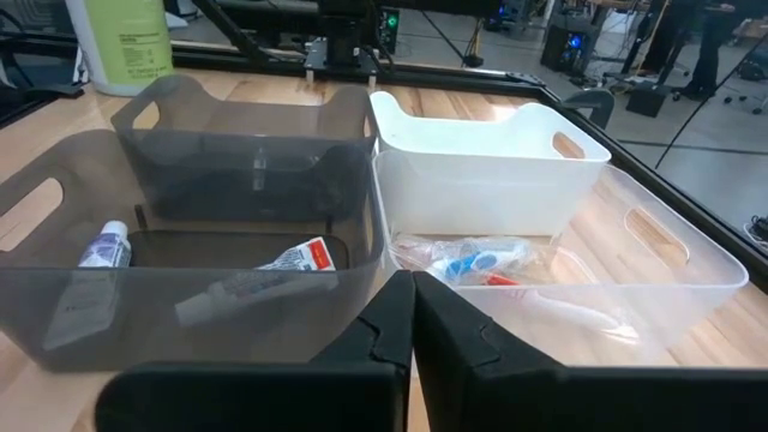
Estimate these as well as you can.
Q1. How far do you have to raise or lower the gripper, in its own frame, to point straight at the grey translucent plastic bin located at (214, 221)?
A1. down: 57 mm

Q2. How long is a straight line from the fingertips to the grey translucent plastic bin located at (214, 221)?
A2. 255 mm

